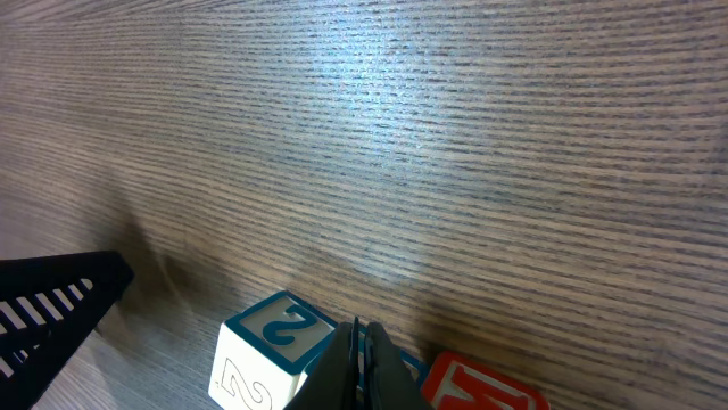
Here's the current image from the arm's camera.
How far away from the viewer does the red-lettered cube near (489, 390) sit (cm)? Roughly 9.7 cm from the viewpoint.
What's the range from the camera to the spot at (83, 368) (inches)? 9.4 in from the camera.
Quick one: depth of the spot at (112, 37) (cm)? The camera is 16.2 cm from the spot at (112, 37).
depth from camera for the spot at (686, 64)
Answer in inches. I'd estimate 2.9 in.
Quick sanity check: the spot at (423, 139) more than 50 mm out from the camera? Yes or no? yes
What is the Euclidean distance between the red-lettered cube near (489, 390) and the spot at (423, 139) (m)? It comes to 0.069 m.
